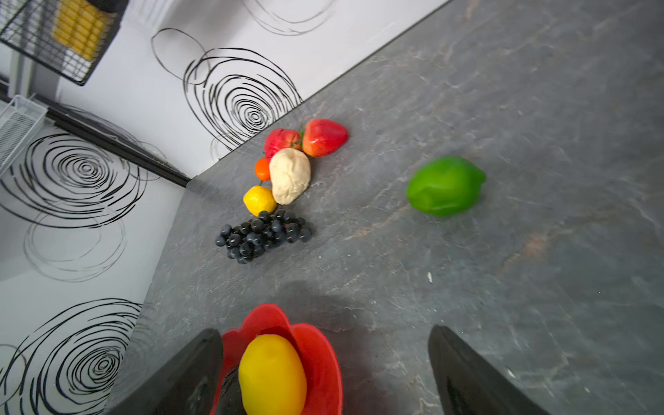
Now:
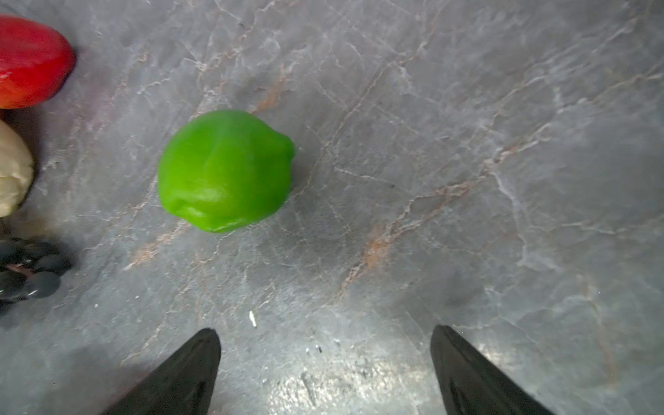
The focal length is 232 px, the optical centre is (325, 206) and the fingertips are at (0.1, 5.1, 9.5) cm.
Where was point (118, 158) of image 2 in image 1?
[358, 183]
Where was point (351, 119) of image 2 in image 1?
[521, 172]
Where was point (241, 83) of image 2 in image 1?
[446, 152]
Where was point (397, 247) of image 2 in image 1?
[552, 244]
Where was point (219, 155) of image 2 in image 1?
[454, 171]
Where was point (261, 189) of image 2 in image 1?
[468, 191]
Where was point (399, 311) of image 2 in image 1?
[553, 285]
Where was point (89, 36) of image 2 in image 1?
[358, 130]
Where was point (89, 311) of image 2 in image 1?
[314, 260]
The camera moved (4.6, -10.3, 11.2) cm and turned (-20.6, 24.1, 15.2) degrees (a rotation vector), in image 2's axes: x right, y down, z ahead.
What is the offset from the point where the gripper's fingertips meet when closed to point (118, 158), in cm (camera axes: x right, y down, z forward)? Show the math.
Match in image 1: (358, 183)
Lens distortion: small
Corrected for the turn = (358, 183) rotated by (20.6, -24.1, -15.2) degrees = (235, 93)
Shift in x = 235 - 118 = 117 px
Pixels from centre = 235 - 325 = -90 px
Depth = (focal length * move right - pixels from centre * move ahead) / shift = (232 * 4.6 - (-90) * 11.2) / 117 = (1067.2 - (-1008)) / 117 = 2075.2 / 117 = 17.7 cm
Right of the camera: about -15.8 cm
Down from the camera: about -3.4 cm
From the fingertips = (right, down, depth) - fingertips = (-15.8, -3.4, 17.7) - (0.1, 5.1, 9.5) = (-15.9, -8.5, 8.2) cm
Between the fingers? no
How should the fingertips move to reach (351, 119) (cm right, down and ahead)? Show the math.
Match in image 1: (521, 172)
Lens distortion: small
Corrected for the turn = (521, 172) rotated by (20.6, -24.1, -15.2) degrees = (384, 59)
Shift in y = 59 - 119 = -60 px
Pixels from centre = 59 - 206 = -147 px
Depth = (focal length * move down - pixels from centre * move ahead) / shift = (232 * (-10.3) - (-147) * 11.2) / (-60) = (-2389.6 - (-1646.4)) / (-60) = -743.2 / (-60) = 12.4 cm
Right of the camera: about 1.4 cm
Down from the camera: about -4.3 cm
From the fingertips = (right, down, depth) - fingertips = (1.4, -4.3, 12.4) - (0.1, 5.1, 9.5) = (1.3, -9.4, 2.9) cm
Between the fingers? no
